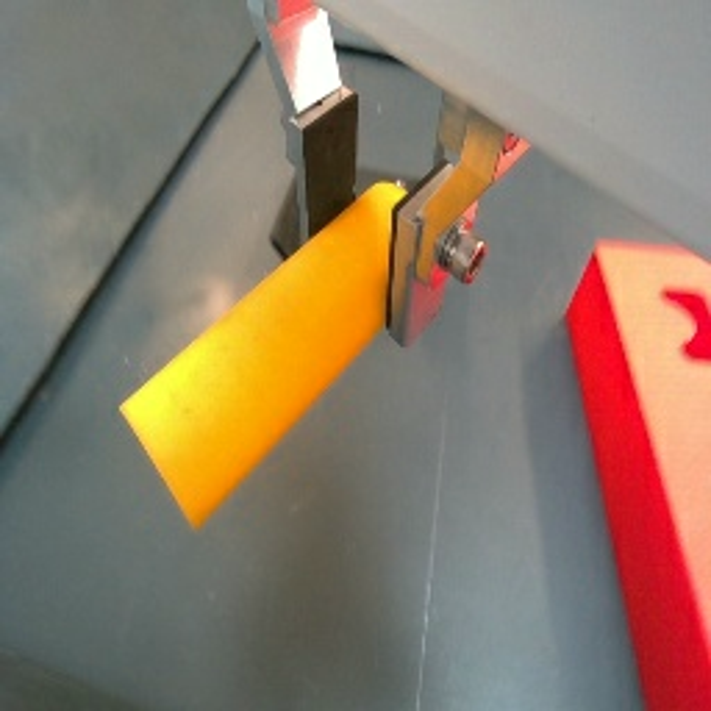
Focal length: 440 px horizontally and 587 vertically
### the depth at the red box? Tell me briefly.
Estimated at 9.5 inches.

